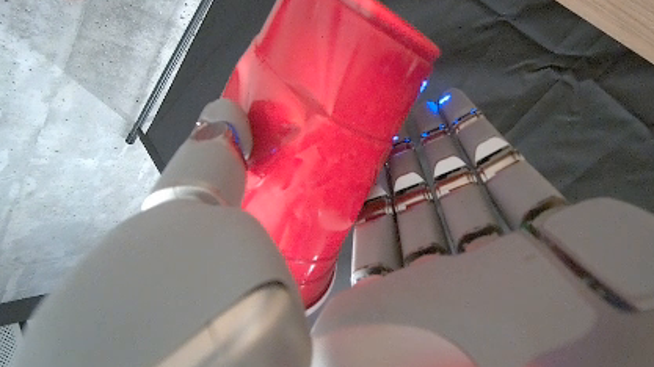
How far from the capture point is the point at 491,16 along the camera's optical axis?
498mm

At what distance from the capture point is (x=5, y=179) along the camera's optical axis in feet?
2.778

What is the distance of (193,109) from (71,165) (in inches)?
11.81

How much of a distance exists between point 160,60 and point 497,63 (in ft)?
2.558

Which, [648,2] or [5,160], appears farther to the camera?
[5,160]

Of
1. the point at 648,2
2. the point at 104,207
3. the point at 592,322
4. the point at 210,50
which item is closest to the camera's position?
the point at 592,322

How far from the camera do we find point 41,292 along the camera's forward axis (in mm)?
1078

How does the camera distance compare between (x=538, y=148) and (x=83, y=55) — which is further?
(x=83, y=55)

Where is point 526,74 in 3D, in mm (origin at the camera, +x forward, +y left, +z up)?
(470, -292, 147)

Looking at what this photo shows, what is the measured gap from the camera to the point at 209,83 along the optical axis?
34.40 inches

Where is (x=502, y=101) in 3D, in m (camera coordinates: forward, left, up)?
(0.491, -0.267, 0.115)

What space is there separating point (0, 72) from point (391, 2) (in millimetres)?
717

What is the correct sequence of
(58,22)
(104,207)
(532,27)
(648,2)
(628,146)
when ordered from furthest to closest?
(104,207) > (58,22) > (532,27) > (628,146) > (648,2)

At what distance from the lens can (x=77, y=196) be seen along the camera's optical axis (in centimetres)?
98.1

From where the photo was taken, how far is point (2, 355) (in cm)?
94.3

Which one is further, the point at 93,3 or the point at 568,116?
the point at 93,3

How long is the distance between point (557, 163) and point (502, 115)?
102 millimetres

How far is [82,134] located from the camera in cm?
89.6

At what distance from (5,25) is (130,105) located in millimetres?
261

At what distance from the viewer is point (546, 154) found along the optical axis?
45.6 centimetres

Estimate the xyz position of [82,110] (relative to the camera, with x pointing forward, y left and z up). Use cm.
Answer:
(86.6, 53.0, 14.9)

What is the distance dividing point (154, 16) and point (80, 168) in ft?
1.253

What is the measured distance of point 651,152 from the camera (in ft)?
1.246
